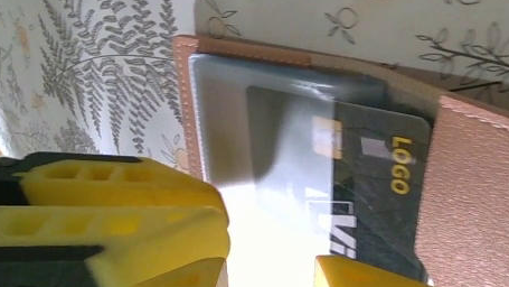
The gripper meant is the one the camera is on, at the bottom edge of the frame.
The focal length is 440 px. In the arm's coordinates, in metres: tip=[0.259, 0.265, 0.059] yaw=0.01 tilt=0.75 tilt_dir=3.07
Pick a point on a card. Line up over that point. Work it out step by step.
Card: pixel (375, 167)
Going straight down, the gripper lands at: (365, 200)
Gap right in the picture ≈ 0.002 m
Gap up in the picture ≈ 0.011 m
Picture right, in the arm's axes = (cos(yaw), sin(yaw)) = (cos(0.01), sin(0.01)) = (1.000, 0.010)
Picture up, in the arm's axes = (-sin(yaw), cos(yaw)) = (-0.010, 1.000)
Move = gap right · picture right + gap up · picture up = 0.002 · (1.000, 0.010) + 0.011 · (-0.010, 1.000) = (0.002, 0.011) m
New position = tip + move = (0.259, 0.265) + (0.002, 0.011) = (0.261, 0.276) m
Length of the move = √(0.002² + 0.011²) = 0.011 m
Lined up to begin with (within 0.02 m)? 0.011 < 0.02, so yes
